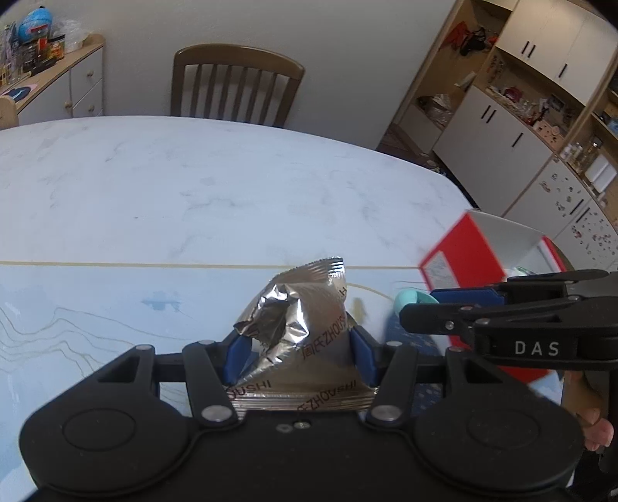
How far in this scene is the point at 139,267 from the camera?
245 mm

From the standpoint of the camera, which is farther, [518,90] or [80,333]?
[518,90]

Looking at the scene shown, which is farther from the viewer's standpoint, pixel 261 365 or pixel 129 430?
pixel 261 365

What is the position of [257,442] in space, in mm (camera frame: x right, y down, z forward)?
(-10, 37, 51)

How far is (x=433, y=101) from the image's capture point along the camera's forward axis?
2339 millimetres

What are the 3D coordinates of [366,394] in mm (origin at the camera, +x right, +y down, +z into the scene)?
(30, 62, 123)

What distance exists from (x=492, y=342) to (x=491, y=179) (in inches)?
92.01

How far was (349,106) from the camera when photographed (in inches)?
44.72

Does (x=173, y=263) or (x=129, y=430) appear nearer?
(x=129, y=430)

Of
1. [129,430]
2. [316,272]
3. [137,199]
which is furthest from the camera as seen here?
[137,199]

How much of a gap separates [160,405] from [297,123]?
4.210 feet

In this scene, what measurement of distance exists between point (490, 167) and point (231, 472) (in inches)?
97.17

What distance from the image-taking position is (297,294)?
5.24 inches

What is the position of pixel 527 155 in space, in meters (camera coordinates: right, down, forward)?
(1.619, -0.782, 1.510)

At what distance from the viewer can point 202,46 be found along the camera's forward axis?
0.688 m

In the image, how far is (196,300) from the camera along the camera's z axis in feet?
0.813

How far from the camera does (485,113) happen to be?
1.789 meters

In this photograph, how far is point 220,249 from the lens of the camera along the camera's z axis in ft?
0.950

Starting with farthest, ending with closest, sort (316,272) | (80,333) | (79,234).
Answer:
(79,234) → (80,333) → (316,272)

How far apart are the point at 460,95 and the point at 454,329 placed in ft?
9.417

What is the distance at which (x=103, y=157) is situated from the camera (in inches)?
12.29

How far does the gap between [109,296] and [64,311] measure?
5.0 cm

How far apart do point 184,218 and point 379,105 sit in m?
1.198
